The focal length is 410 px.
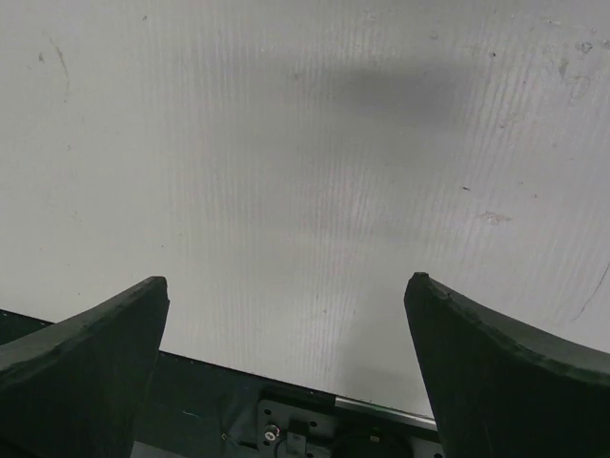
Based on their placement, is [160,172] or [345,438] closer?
[160,172]

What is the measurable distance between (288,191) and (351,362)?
146 millimetres

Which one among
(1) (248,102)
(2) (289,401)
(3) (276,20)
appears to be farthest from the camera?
(2) (289,401)

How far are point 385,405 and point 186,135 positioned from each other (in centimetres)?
25.6

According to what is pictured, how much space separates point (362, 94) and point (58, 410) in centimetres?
20.8

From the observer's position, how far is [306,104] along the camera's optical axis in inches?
9.50

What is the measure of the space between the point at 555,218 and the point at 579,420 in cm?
20.7

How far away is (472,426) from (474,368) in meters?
0.014

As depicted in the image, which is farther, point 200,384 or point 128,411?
point 200,384

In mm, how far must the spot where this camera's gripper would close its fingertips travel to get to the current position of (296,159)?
124

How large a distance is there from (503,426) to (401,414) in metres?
0.268

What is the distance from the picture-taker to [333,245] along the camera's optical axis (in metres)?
0.277

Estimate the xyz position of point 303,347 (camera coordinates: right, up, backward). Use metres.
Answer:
(-0.002, -0.093, -0.321)

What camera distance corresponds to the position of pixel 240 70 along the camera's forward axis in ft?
0.793

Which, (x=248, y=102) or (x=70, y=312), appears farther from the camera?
(x=70, y=312)

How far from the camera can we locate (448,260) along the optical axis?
0.265 metres

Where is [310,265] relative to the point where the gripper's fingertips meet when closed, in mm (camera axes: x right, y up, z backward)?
(11, -8, -139)

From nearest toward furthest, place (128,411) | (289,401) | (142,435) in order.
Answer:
(128,411), (289,401), (142,435)

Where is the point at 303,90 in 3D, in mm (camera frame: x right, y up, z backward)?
(-2, 81, -239)

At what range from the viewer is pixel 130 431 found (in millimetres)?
111

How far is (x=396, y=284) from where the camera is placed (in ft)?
0.922

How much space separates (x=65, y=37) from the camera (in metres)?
0.256

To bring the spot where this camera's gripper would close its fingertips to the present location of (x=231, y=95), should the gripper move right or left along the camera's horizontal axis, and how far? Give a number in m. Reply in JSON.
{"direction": "left", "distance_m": 0.037}

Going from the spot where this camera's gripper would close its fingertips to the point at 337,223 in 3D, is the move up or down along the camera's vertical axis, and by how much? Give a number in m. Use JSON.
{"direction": "up", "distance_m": 0.021}

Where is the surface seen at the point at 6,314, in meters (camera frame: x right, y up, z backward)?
(-0.294, -0.084, -0.385)

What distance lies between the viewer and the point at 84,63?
0.856 feet

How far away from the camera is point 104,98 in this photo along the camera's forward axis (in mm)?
268
